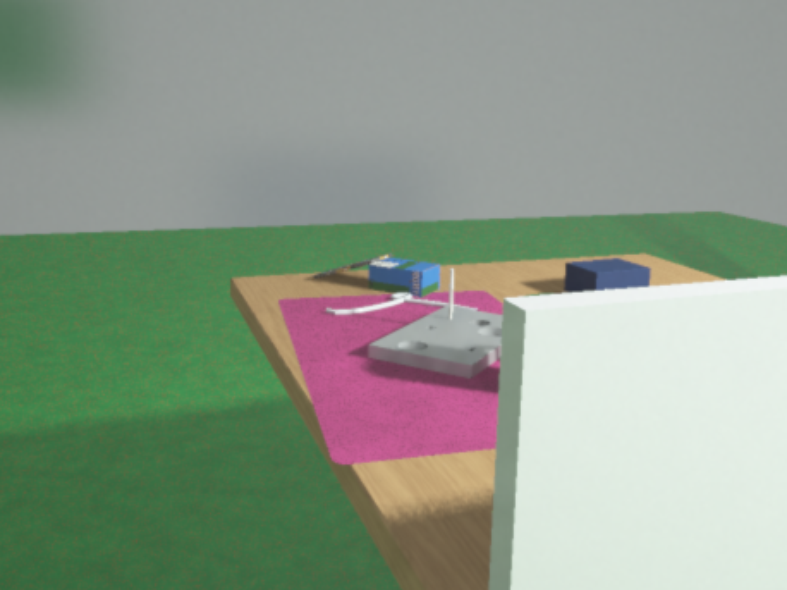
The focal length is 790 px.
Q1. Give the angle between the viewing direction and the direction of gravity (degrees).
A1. 75 deg

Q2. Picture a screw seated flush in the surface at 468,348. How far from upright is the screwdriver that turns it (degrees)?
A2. 0 deg

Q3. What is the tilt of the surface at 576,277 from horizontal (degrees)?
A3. 89 deg

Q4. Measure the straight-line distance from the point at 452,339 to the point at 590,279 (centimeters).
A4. 32.0 cm

